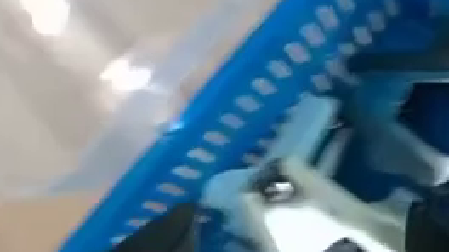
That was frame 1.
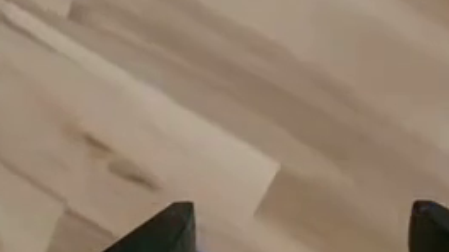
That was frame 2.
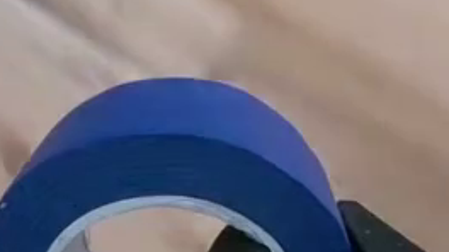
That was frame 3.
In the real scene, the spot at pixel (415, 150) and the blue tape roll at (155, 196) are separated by 14.8 cm, point to point.
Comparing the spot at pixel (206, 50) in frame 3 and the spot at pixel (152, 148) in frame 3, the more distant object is the spot at pixel (206, 50) in frame 3.
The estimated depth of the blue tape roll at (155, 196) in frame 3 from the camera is 8.3 cm.
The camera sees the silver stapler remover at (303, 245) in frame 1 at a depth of 14.6 cm.
